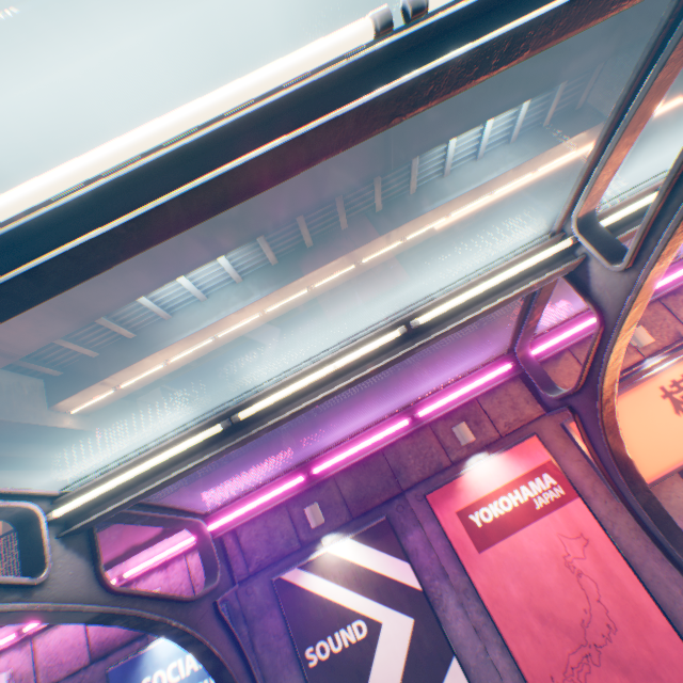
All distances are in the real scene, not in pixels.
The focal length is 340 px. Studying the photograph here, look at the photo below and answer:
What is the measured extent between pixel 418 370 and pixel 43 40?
11183 millimetres

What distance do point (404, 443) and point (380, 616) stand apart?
3214mm

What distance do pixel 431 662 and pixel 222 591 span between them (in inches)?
156

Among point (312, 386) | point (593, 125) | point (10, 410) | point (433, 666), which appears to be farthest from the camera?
point (593, 125)

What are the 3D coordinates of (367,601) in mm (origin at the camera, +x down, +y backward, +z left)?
(5006, -6578, -504)

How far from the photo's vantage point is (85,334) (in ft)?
46.2

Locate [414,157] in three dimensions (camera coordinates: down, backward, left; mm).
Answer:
(-6469, -12000, -2569)

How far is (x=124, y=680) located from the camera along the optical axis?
6684 mm

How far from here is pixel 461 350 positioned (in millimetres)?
8141

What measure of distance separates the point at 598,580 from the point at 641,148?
1947cm

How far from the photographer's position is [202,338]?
1538 centimetres

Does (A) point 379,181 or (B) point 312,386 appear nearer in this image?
(B) point 312,386

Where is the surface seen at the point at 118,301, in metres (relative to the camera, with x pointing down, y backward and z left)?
(-1.33, -11.32, 7.38)

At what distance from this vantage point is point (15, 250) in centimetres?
167

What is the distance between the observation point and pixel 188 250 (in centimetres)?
1087

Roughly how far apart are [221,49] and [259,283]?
817 cm

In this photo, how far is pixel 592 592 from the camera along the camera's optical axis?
20.2ft

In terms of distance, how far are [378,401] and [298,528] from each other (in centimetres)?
322

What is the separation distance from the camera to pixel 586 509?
260 inches

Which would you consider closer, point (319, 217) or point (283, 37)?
point (283, 37)

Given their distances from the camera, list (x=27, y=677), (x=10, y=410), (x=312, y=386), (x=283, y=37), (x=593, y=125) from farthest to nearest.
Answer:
(x=593, y=125), (x=10, y=410), (x=283, y=37), (x=27, y=677), (x=312, y=386)

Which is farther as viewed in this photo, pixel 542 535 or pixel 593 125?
pixel 593 125

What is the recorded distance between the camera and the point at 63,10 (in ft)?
25.5
